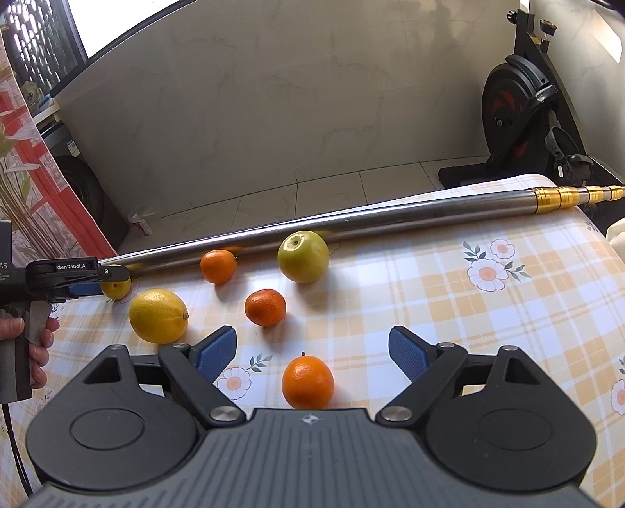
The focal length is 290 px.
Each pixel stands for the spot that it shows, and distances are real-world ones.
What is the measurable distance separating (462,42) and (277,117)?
87.1cm

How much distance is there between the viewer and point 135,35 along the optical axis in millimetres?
805

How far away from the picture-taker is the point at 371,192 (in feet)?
3.906

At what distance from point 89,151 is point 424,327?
1743 mm

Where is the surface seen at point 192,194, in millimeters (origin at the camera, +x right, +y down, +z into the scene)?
(-612, -331, 1407)

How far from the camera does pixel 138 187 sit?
136.3 cm

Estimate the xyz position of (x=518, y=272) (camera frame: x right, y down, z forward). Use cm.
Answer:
(19.0, 1.3, 21.7)

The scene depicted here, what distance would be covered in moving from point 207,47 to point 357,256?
1.146m

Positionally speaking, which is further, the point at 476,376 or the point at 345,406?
the point at 345,406

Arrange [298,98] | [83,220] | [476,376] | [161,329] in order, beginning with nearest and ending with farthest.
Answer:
[476,376], [161,329], [83,220], [298,98]

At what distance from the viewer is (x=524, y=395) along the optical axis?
52 millimetres

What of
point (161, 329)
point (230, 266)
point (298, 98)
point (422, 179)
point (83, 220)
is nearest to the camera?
point (161, 329)

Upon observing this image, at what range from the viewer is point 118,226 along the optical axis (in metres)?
1.438

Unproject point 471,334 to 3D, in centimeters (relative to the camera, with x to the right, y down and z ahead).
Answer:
(12.5, 5.9, 19.5)

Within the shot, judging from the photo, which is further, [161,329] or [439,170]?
[439,170]

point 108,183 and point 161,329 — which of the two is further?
point 108,183

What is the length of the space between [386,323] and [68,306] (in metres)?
0.482

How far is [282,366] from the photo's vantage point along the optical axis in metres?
0.222

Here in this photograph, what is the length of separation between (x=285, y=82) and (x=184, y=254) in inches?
39.07

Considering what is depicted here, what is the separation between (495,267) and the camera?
0.229m

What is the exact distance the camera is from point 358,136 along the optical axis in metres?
1.192

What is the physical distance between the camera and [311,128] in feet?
3.847

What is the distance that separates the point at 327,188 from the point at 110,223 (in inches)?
47.92
